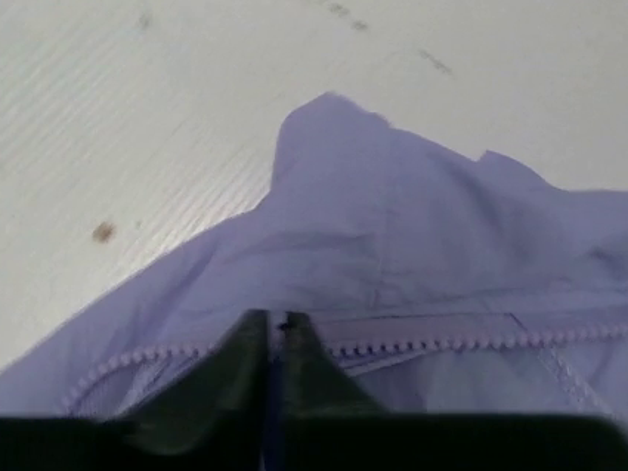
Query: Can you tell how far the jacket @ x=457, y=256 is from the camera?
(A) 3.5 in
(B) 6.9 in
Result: B
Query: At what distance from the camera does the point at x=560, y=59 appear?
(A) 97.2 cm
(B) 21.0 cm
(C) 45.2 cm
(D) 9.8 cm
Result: B
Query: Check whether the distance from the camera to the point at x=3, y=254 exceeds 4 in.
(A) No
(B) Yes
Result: B
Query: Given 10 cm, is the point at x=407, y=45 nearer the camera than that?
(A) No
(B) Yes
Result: A
